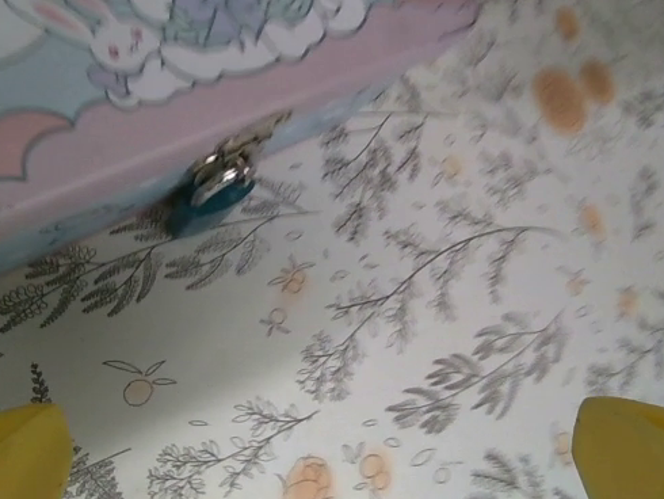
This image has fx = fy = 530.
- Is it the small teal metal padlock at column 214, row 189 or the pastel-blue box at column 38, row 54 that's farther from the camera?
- The small teal metal padlock is further.
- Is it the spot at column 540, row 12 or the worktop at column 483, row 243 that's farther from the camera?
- The spot at column 540, row 12 is further.
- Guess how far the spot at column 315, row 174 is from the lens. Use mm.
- Maybe 207 millimeters.
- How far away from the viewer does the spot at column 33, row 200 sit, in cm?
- About 9.1 centimeters.
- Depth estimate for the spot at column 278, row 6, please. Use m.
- It's roughly 0.123 meters from the lens.
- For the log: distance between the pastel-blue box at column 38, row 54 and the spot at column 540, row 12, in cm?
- Close to 28.5 centimeters.
